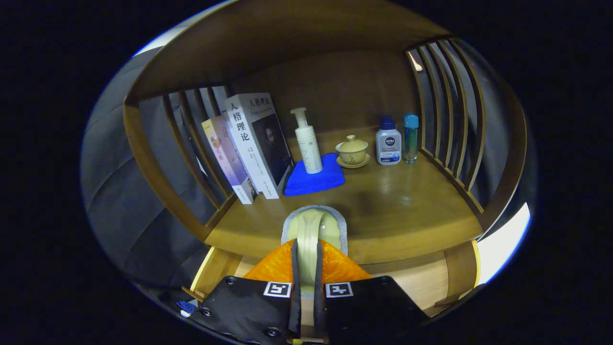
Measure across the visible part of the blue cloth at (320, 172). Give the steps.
Actual size ≈ 12.9 cm
Opposite edges: (287, 182), (341, 167)
Size in the image = √((341 − 287)² + (182 − 167)²) = 56 px
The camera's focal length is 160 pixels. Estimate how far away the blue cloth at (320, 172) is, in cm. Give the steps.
Depth = focal length × actual size ÷ size in the image = 160 × 12.9 ÷ 56 = 36.9 cm
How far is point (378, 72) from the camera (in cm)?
28.2
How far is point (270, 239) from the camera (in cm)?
24.1
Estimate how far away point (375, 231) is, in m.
0.208
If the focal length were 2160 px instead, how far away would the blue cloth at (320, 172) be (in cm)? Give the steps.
Depth = focal length × actual size ÷ size in the image = 2160 × 12.9 ÷ 56 = 497.6 cm
